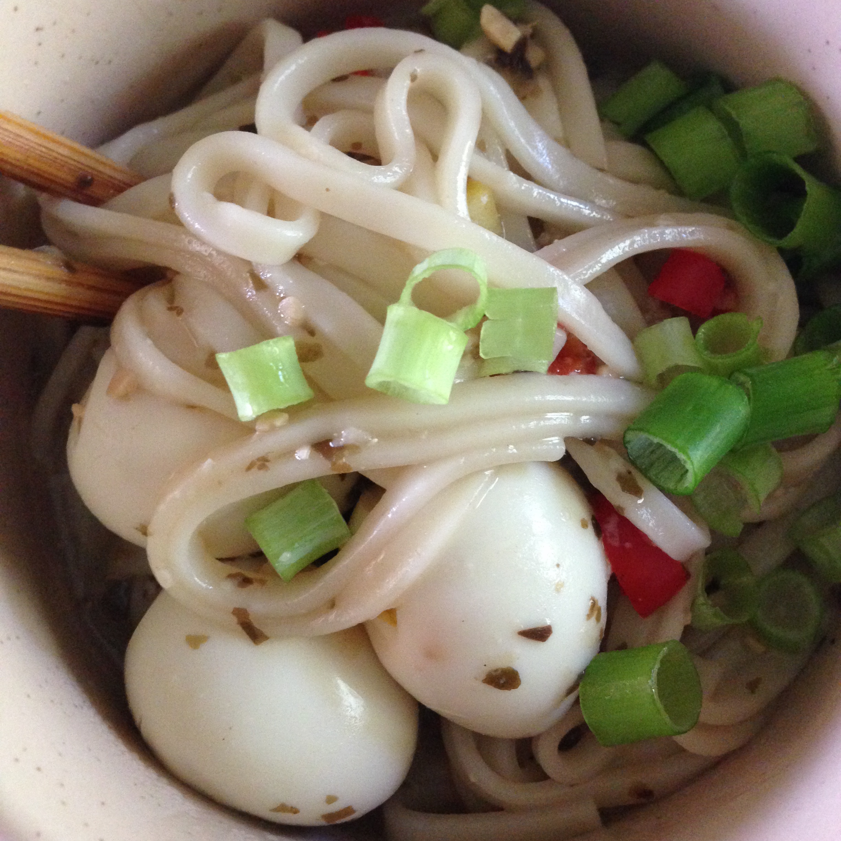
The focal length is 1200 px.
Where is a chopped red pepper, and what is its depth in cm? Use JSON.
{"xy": [637, 560], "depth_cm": 12.9}
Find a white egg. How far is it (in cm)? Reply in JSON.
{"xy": [269, 716], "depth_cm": 12.3}
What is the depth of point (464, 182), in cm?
12.3
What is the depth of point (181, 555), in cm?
12.2
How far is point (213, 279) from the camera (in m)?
0.123
